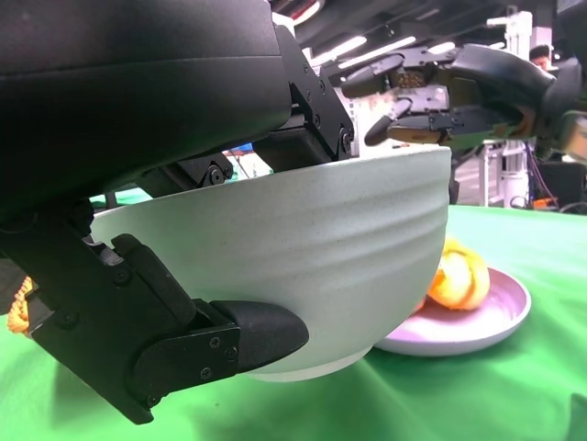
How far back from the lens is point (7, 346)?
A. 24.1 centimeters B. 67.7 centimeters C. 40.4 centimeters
C
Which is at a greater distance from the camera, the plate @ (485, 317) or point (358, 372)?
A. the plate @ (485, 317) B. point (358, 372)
A
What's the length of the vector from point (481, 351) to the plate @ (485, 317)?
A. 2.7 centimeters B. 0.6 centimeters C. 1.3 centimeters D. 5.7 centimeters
D
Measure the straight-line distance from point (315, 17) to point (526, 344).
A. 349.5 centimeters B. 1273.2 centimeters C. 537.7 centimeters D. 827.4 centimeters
C
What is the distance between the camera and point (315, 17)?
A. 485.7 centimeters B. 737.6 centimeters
A
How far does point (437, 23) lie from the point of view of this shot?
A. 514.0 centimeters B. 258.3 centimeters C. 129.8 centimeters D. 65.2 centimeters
A
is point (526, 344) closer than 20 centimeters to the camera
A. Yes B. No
B
